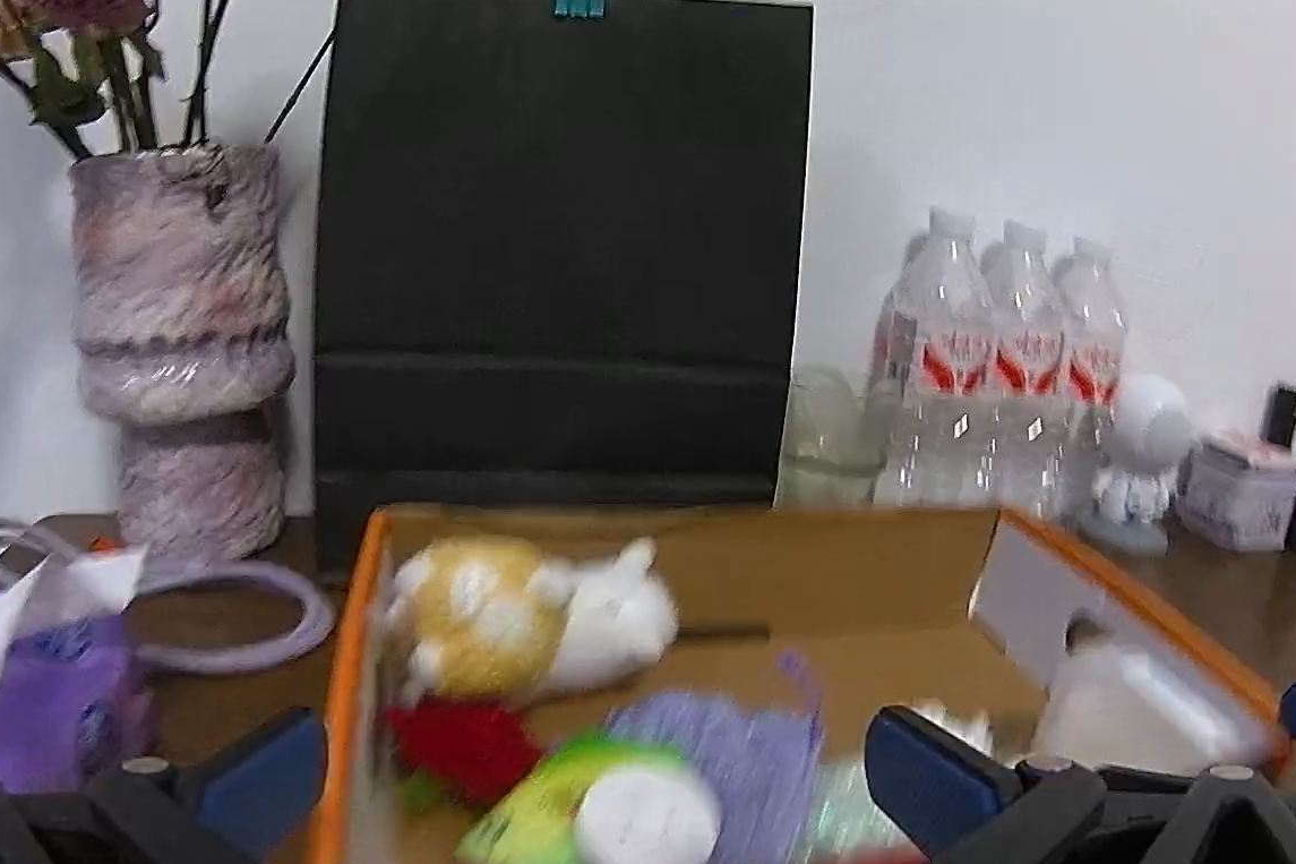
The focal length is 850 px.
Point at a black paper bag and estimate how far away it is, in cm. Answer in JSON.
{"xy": [561, 217], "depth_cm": 41.1}
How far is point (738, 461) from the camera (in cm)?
45.8
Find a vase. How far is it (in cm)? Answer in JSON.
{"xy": [185, 350], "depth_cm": 40.0}
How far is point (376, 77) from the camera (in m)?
0.37
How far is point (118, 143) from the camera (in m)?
0.37
